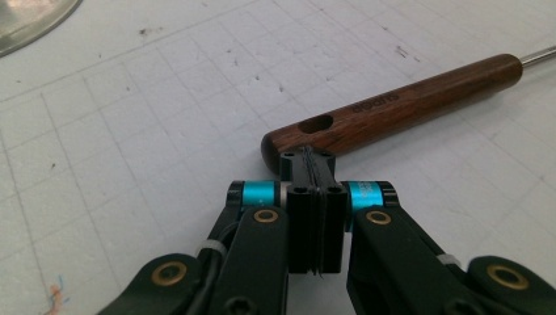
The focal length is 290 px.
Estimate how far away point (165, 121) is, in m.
0.132
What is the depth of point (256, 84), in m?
0.145
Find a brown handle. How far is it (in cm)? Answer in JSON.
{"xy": [362, 122], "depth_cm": 10.1}
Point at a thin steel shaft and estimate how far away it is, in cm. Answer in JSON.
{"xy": [535, 58], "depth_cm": 15.9}
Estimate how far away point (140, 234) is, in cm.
10.5
